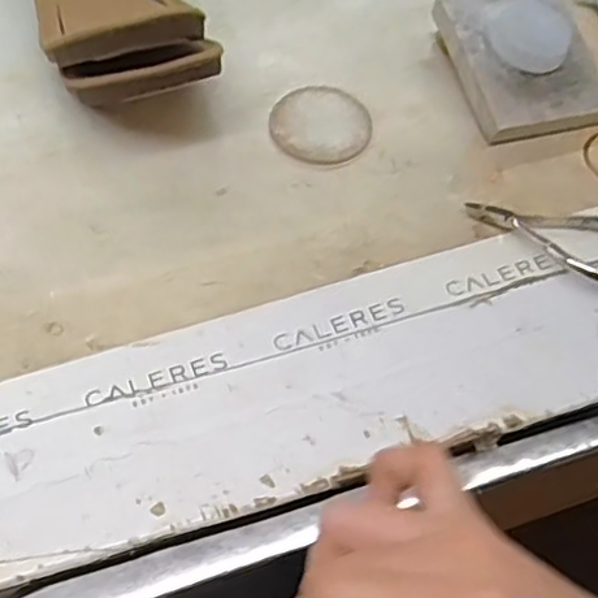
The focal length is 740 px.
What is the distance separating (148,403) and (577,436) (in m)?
0.214

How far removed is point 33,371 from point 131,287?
0.215ft

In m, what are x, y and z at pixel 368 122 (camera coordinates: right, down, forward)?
(0.040, -0.102, 0.452)

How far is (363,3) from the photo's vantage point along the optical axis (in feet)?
1.686

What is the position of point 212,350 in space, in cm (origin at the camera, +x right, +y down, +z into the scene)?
(-4.3, 2.6, 36.2)

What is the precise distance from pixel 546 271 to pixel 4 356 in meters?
0.281

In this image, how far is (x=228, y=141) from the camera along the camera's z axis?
438 millimetres

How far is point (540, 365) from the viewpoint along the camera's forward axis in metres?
0.373

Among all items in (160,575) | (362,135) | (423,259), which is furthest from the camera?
(362,135)

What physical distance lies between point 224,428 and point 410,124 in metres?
0.223

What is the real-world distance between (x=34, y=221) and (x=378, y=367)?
0.653 feet

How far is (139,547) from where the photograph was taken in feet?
1.006

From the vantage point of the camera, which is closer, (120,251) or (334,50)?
(120,251)

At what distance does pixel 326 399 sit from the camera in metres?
0.353

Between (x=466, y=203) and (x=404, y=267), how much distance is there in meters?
0.055

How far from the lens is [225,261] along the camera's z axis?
0.392 metres

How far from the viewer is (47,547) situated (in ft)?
0.989

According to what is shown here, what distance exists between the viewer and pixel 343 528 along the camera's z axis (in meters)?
0.227

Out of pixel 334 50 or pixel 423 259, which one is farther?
pixel 334 50

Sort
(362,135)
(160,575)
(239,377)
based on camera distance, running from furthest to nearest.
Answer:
(362,135), (239,377), (160,575)

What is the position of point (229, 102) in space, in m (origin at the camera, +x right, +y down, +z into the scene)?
(-0.042, -0.117, 0.453)

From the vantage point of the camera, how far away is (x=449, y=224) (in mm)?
418
